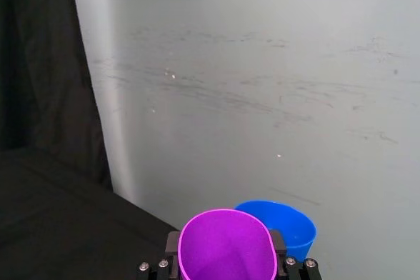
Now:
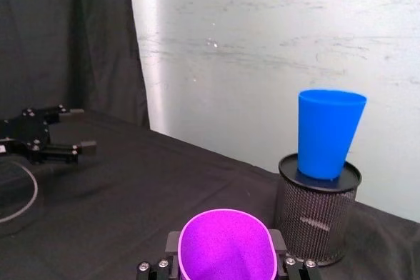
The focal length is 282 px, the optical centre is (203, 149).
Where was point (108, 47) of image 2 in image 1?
[55, 75]
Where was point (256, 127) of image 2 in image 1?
[219, 167]
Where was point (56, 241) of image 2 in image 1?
out of view
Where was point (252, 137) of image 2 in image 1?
[215, 177]
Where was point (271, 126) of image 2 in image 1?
[234, 168]
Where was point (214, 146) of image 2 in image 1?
[177, 182]
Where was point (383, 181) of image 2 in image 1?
[352, 237]
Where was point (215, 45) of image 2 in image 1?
[173, 76]
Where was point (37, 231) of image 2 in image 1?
out of view
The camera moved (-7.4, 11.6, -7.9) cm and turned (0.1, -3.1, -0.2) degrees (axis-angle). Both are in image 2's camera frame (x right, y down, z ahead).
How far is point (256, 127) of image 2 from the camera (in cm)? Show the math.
Same point in image 1: (219, 167)
Lens distortion: small
Corrected for the turn = (219, 167) rotated by (-0.1, 3.1, 0.2) degrees = (234, 168)
Parallax in y = 168 - 127 = 41 px
Pixels from centre = 168 - 149 = 19 px
Depth = (focal length × move down - pixels from centre × move ahead) / parallax = (282 × 11.6 - 19 × (-7.9)) / 41 = (3271.2 - (-150.1)) / 41 = 3421.3 / 41 = 83.4 cm
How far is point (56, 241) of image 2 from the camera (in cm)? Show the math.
Same point in image 1: out of view, so can't triangulate
Depth ≈ 33.4 cm
